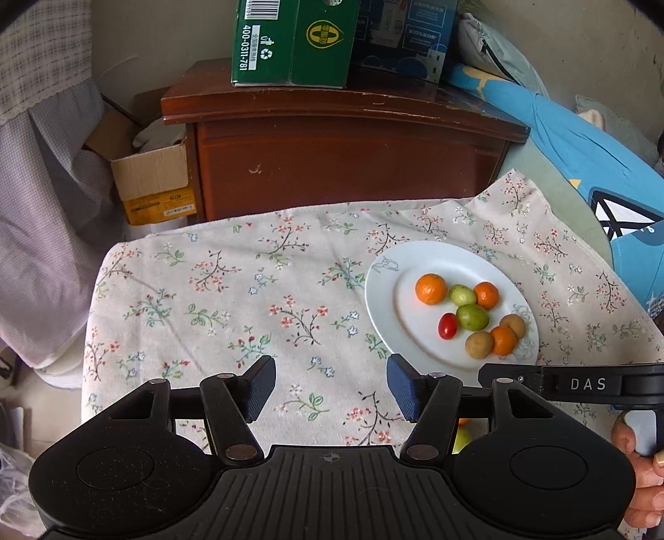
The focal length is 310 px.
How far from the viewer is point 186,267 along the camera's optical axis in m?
0.31

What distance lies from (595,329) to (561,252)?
12.0 centimetres

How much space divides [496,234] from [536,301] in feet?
0.43

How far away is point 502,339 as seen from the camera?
26.3cm

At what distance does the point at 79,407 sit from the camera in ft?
1.46

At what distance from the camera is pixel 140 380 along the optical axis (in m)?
0.22

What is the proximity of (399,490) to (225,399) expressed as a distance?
2.23 inches

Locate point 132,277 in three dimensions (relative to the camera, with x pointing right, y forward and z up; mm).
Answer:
(-216, 284, 10)

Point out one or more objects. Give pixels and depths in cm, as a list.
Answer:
- white oval plate (385,308): 29.0 cm
- brown wooden cabinet (340,158): 34.6 cm
- floral cloth (216,299): 28.8 cm
- green carton (291,46): 22.3 cm
- cardboard box (154,183): 39.8 cm

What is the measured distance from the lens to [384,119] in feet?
1.04

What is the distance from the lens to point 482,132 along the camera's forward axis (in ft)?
1.14

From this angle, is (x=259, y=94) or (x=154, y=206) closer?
(x=259, y=94)

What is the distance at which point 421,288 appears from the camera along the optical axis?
0.30 meters

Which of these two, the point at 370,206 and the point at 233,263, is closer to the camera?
the point at 233,263

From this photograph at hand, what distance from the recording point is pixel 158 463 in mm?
51

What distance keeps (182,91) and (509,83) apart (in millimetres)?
501

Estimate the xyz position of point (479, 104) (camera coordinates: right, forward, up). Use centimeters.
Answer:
(23.0, 38.5, 28.7)

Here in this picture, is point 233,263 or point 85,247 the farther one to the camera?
point 85,247
